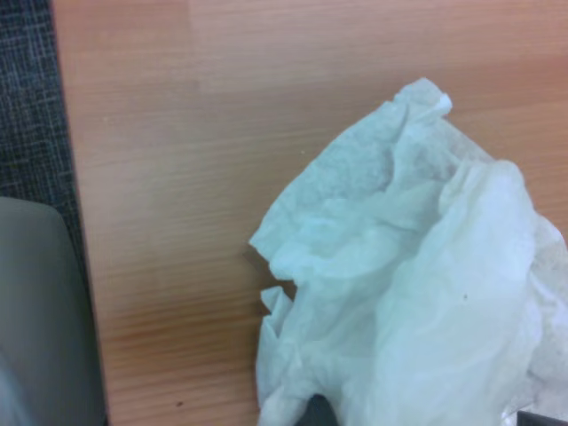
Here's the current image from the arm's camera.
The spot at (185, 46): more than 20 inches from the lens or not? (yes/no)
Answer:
No.
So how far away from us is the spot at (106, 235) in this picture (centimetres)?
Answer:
I'd say 16.9 centimetres.
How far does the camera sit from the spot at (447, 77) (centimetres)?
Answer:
Approximately 19.0 centimetres.
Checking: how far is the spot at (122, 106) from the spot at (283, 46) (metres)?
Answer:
Approximately 0.056 metres.
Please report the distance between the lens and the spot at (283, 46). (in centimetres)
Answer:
The spot at (283, 46) sits about 18.0 centimetres away.
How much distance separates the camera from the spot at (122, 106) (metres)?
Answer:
Roughly 0.171 metres.
